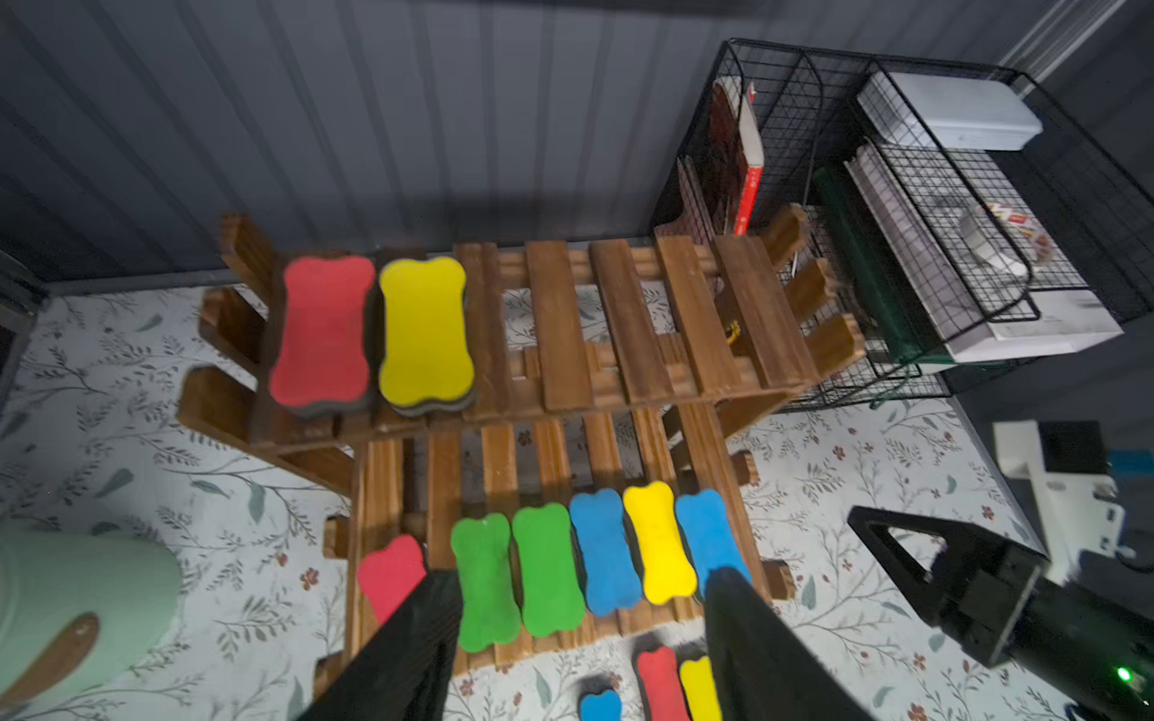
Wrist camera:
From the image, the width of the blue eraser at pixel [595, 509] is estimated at 3 cm.
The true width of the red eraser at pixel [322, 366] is 3 cm.
